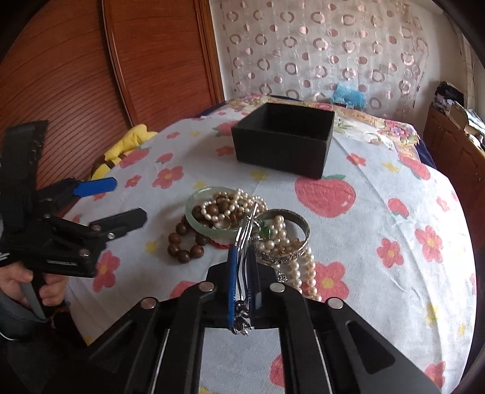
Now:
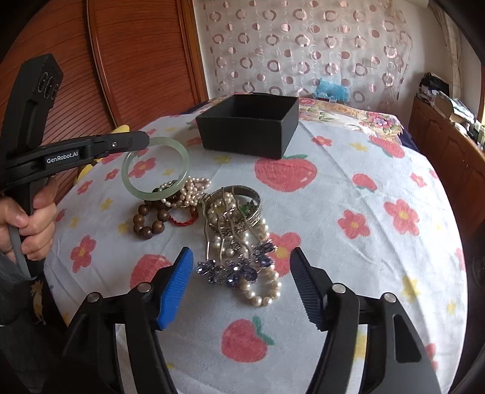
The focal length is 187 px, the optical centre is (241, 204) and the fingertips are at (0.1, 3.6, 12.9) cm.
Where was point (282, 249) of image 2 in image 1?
[328, 280]
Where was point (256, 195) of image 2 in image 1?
[305, 223]
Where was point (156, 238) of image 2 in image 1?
[195, 263]
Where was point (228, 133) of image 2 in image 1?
[267, 147]
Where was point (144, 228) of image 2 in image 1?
[180, 251]
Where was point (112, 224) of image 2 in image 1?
[138, 240]
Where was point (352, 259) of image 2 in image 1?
[388, 289]
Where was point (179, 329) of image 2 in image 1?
[226, 360]
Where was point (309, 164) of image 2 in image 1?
[347, 186]
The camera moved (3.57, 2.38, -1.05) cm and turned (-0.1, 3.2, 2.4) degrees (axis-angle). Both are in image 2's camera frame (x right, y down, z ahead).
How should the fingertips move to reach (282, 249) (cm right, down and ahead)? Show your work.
Match in image 1: (328, 280)
Lens distortion: too large to triangulate
Depth ≈ 15.6 cm
Right of the camera ≈ 3.6 cm
Down from the camera ≈ 4.0 cm
Offset = (right, down, depth) - fingertips = (3.6, 4.0, 15.6) - (0.1, 3.6, 12.9) = (3.5, 0.4, 2.7) cm
Between the fingers? no
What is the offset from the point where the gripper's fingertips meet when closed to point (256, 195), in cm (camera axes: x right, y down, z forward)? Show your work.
Match in image 1: (305, 223)
Lens distortion: too large to triangulate
Depth ≈ 18.0 cm
Right of the camera = (x - centre x) · depth / focal length = (256 - 241) · 18.0 / 187 = 1.4 cm
Down from the camera = (y - centre y) · depth / focal length = (195 - 204) · 18.0 / 187 = -0.9 cm
Offset = (right, down, depth) - fingertips = (1.4, -0.9, 18.0) - (0.1, 3.6, 12.9) = (1.3, -4.5, 5.1) cm
Between the fingers? no
